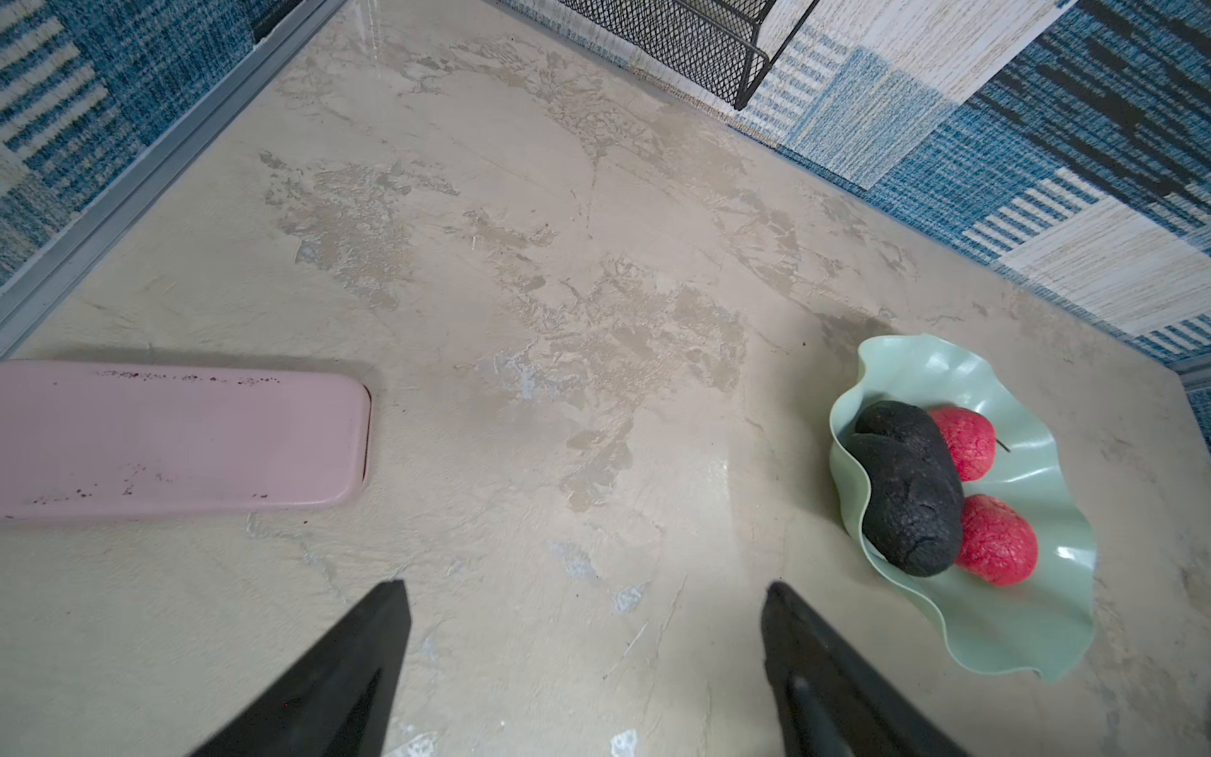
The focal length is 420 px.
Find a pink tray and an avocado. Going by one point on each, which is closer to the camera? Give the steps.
Pink tray: pixel (120, 440), depth ≈ 19.8 cm
Avocado: pixel (914, 511), depth ≈ 27.7 cm
Compare the depths: 19.8 < 27.7
Closer to the camera: pink tray
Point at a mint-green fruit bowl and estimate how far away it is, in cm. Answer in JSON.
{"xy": [1023, 626], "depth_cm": 30.2}
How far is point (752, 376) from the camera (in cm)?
36.2
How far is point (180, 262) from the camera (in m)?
0.26
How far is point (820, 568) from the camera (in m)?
0.32
